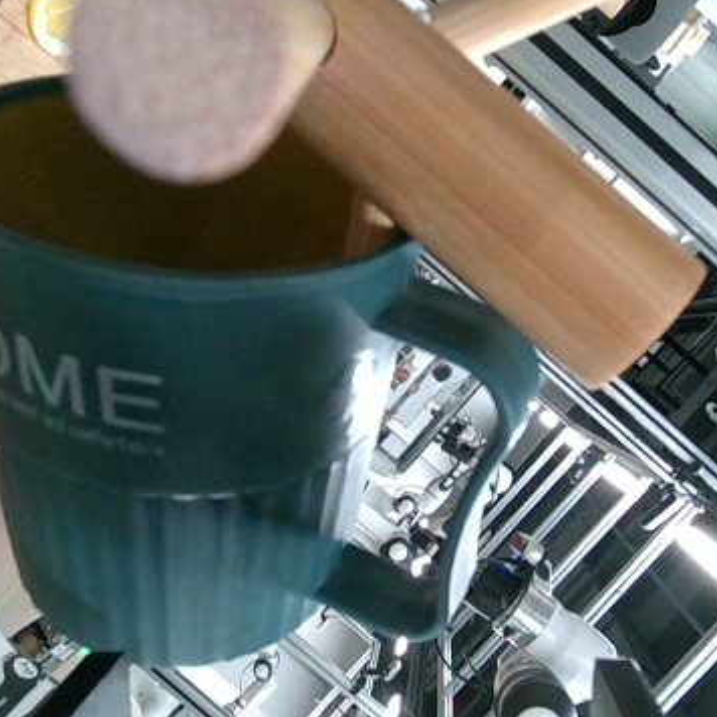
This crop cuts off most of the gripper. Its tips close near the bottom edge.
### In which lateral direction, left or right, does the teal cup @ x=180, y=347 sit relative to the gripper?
Left

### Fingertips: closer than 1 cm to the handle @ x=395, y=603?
No

